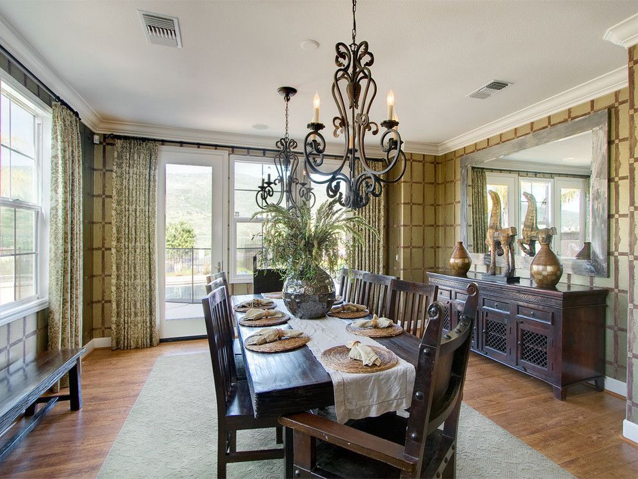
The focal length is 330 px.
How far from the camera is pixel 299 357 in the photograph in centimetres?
154

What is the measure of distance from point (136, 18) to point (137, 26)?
90 mm

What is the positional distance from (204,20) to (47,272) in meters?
2.48

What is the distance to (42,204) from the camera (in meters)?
2.92

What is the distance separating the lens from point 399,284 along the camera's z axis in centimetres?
239

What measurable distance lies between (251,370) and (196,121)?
3333mm

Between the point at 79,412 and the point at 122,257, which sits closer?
the point at 79,412

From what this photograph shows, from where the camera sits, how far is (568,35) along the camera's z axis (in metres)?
2.18

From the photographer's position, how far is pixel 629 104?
2.17 metres

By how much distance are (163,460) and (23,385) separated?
1.00 meters

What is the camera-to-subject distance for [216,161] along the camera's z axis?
4.46 m

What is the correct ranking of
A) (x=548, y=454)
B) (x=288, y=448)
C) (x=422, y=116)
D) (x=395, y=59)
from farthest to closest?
1. (x=422, y=116)
2. (x=395, y=59)
3. (x=548, y=454)
4. (x=288, y=448)

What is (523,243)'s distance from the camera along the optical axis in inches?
142

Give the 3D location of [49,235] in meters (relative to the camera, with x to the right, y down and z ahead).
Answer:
(-2.32, -0.04, 2.87)

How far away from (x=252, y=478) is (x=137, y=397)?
1.46 meters

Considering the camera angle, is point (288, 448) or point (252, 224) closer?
point (288, 448)

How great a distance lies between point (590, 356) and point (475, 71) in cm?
257

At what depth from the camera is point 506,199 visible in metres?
3.83

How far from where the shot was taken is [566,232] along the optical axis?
10.4ft

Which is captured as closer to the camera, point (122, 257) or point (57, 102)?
point (57, 102)

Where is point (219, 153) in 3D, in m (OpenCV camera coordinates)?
(-1.33, -1.15, 4.45)

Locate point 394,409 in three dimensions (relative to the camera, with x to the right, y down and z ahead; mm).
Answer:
(306, 688, 1353)

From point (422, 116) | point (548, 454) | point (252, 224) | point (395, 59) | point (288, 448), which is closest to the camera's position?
point (288, 448)
